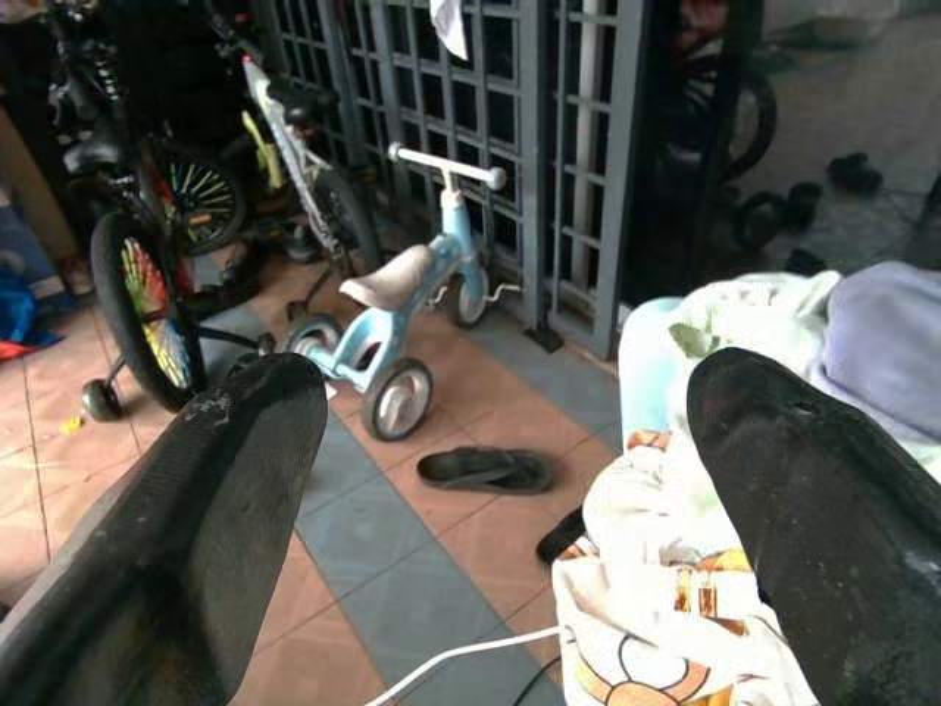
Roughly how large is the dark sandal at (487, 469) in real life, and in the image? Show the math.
True size ≈ 25.4 cm
Edge pixels: (418, 465), (553, 473)
Size in the image = √((553 - 418)² + (473 - 465)²) = 135 px
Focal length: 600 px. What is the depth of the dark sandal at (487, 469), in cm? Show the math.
Depth = focal length · true size / size in the image = 600 · 25.4 / 135 = 112.9 cm
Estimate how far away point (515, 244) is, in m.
1.410
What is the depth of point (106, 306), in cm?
107.2
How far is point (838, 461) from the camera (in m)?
0.069
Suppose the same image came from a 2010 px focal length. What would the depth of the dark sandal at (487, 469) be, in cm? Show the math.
Depth = focal length · true size / size in the image = 2010 · 25.4 / 135 = 378.2 cm
